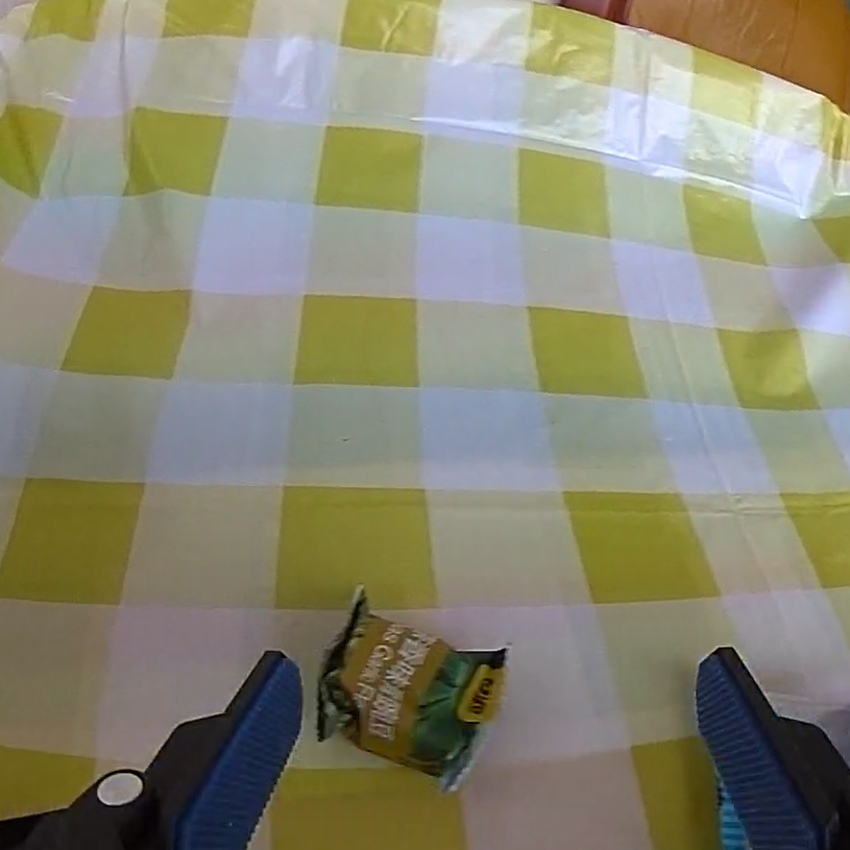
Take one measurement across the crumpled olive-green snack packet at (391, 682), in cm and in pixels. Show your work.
Actual span ≈ 5.1 cm
Edge pixels: (327, 655), (489, 723)
Span in the image = √((489 − 327)² + (723 − 655)²) = 176 px
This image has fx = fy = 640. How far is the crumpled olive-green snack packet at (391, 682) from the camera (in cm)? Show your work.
Distance = focal length × actual span ÷ span in the image = 640 × 5.1 ÷ 176 = 18.5 cm
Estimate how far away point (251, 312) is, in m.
0.28
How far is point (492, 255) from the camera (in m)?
0.33
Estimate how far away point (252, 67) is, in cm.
28.6
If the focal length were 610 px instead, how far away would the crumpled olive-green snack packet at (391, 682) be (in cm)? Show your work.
Distance = focal length × actual span ÷ span in the image = 610 × 5.1 ÷ 176 = 17.7 cm
